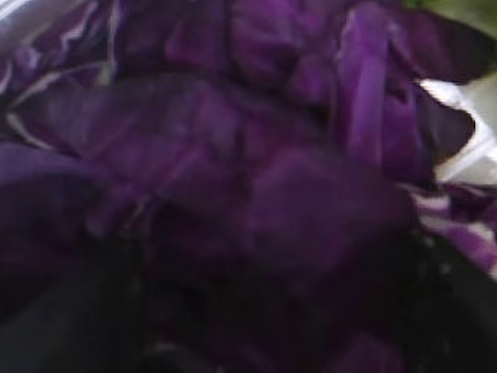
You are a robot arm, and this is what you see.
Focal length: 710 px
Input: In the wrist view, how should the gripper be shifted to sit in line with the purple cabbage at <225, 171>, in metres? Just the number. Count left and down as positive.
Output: +0.009, -0.015
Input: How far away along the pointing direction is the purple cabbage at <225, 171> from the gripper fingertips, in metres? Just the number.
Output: 0.013
